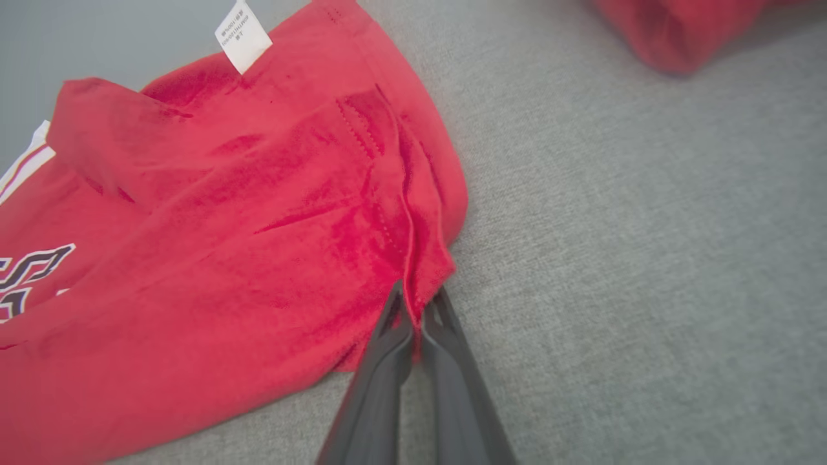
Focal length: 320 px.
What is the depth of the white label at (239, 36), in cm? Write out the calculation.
Real size ≈ 2.5 cm
Edge pixels: (222, 48), (260, 23)
Size in the image = √((260 − 222)² + (48 − 23)²) = 45 px
Depth = focal length × real size / size in the image = 320 × 2.5 / 45 = 17.8 cm
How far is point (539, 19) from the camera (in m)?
0.14
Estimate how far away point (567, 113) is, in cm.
11.4
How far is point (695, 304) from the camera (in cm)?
8.1
